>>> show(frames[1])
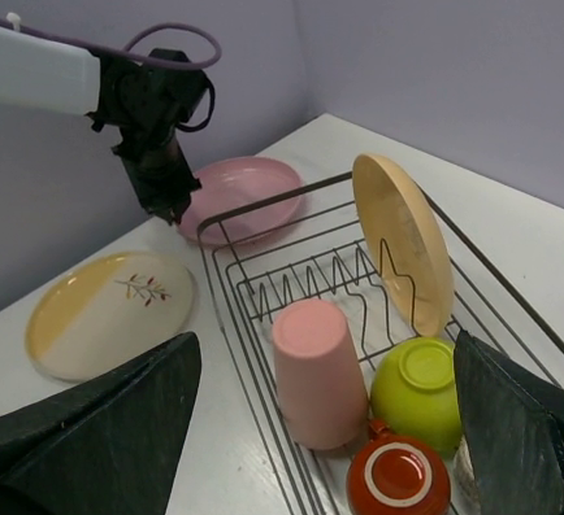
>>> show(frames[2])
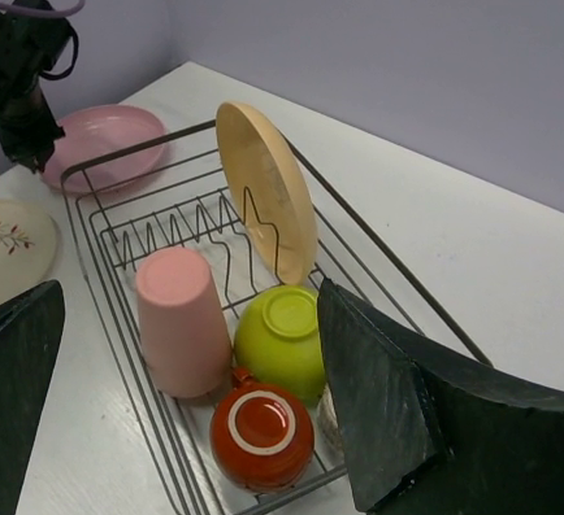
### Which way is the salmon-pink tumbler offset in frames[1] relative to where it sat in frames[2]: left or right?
right

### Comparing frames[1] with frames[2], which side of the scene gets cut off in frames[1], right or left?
right

